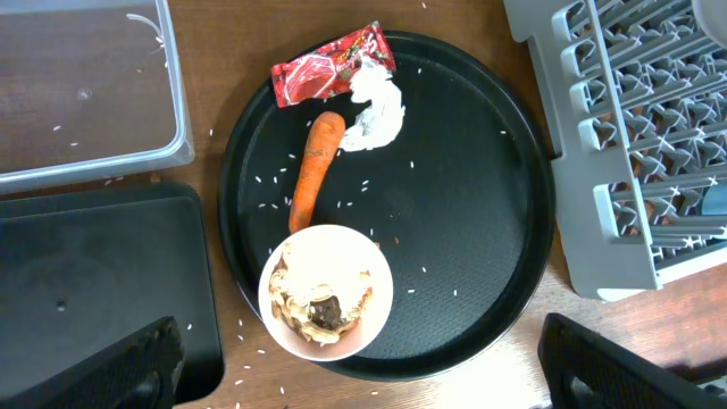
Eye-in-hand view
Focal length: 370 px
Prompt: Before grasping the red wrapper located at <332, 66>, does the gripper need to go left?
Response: Yes

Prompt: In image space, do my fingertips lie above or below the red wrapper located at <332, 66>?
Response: Below

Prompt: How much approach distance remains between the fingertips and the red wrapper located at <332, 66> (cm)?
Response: 33.2 cm

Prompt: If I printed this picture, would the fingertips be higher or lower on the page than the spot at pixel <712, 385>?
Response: Higher

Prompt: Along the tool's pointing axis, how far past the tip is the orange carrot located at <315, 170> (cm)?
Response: 26.8 cm

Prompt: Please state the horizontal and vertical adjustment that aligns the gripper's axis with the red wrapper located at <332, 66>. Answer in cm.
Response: Left 3.3 cm, up 3.4 cm

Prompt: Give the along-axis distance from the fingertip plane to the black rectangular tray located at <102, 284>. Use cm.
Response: 19.7 cm

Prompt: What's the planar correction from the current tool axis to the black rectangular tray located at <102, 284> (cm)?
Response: Left 23.9 cm, down 14.0 cm

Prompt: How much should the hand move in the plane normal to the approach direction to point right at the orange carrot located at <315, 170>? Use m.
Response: Left 0.048 m, down 0.056 m

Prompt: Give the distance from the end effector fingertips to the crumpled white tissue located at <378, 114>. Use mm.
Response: 319 mm

